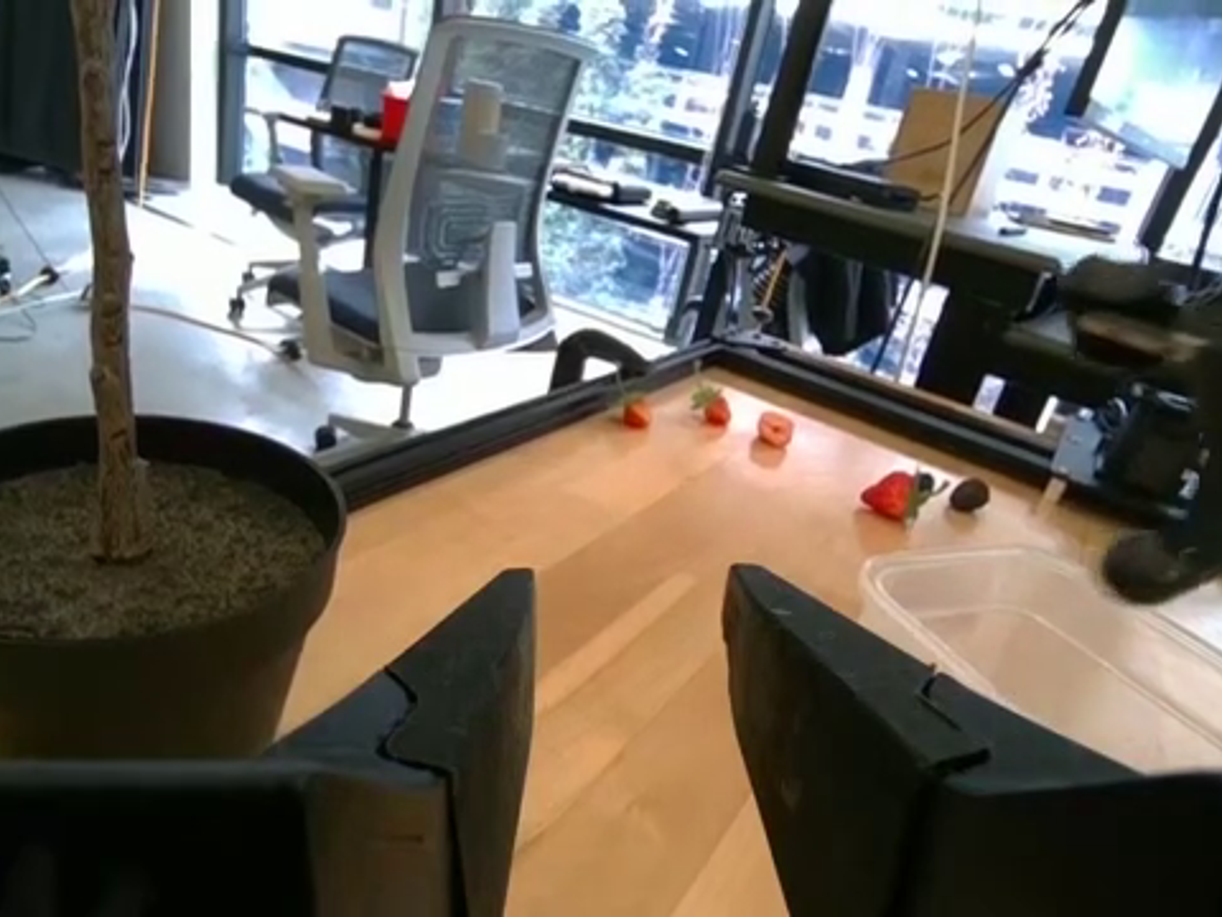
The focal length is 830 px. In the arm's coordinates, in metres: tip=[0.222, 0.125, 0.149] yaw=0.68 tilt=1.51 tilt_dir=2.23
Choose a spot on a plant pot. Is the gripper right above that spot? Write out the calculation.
Plant pot: at (90, 587)
Where the gripper would land: below the image
Offset right in the image ≈ -0.122 m
Offset up in the image ≈ 0.102 m
Image right, in the arm's axes = (cos(yaw), sin(yaw)) = (cos(0.68), sin(0.68)) = (0.778, 0.629)
Image up, in the arm's axes = (-sin(yaw), cos(yaw)) = (-0.629, 0.778)
Move = offset right × image right + offset up × image up = -0.122 × (0.778, 0.629) + 0.102 × (-0.629, 0.778) = (-0.159, 0.003) m
Target = tip + move = (0.222, 0.125) + (-0.159, 0.003) = (0.063, 0.128) m
Length of the move = √((-0.159)² + 0.003²) = 0.159 m
Lined up (within 0.02 m)? 0.159 ≥ 0.02, so no
